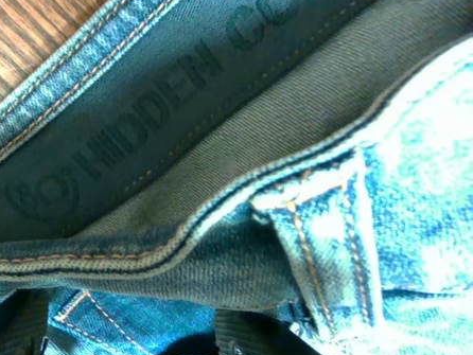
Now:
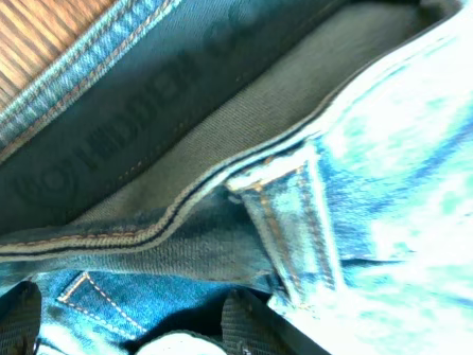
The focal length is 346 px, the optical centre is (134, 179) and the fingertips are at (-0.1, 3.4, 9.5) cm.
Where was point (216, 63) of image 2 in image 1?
[240, 56]
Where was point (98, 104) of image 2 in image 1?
[101, 103]
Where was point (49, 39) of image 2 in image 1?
[45, 28]
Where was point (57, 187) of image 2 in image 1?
[55, 197]
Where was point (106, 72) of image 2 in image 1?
[111, 66]
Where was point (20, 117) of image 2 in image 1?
[11, 117]
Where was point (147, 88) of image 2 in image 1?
[159, 85]
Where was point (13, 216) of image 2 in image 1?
[5, 228]
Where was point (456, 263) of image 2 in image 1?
out of view
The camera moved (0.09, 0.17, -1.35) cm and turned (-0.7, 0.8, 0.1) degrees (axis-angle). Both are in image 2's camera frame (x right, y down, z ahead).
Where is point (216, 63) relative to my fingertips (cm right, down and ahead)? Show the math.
Match in image 1: (240, 56)
Lens distortion: small
With the camera's turn undone = (240, 56) rotated by (0.7, -0.8, -0.1) degrees = (235, 52)
Shift in x = 235 - 216 = 19 px
Pixels from centre = 235 - 134 = 101 px
Depth = (focal length × move right - pixels from centre × move ahead) / shift = (346 × 0.09 - 101 × (-1.35)) / 19 = (31.14 - (-136.35)) / 19 = 167.49 / 19 = 8.8 cm
Right of the camera = (x - centre x) × depth / focal length = (216 - 134) × 8.8 / 346 = 2.1 cm
Down from the camera = (y - centre y) × depth / focal length = (63 - 179) × 8.8 / 346 = -3.0 cm
From the fingertips = (right, down, depth) - fingertips = (2.1, -3.0, 8.8) - (-0.1, 3.4, 9.5) = (2.2, -6.4, -0.7) cm
If I closed now, would that point be between the fingertips? no
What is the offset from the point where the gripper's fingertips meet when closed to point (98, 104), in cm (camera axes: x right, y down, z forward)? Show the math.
Match in image 1: (101, 103)
Lens distortion: small
With the camera's turn undone = (101, 103) rotated by (0.7, -0.8, -0.1) degrees = (96, 99)
Shift in y = 99 - 104 = -5 px, too small to triangulate
Depth by eye ≈ 10.0 cm
Right of the camera = (x - centre x) × depth / focal length = (98 - 134) × 10.0 / 346 = -1.0 cm
Down from the camera = (y - centre y) × depth / focal length = (104 - 179) × 10.0 / 346 = -2.2 cm
From the fingertips = (right, down, depth) - fingertips = (-1.0, -2.2, 10.0) - (-0.1, 3.4, 9.5) = (-0.9, -5.6, 0.5) cm
If I closed now, would that point be between the fingertips? no
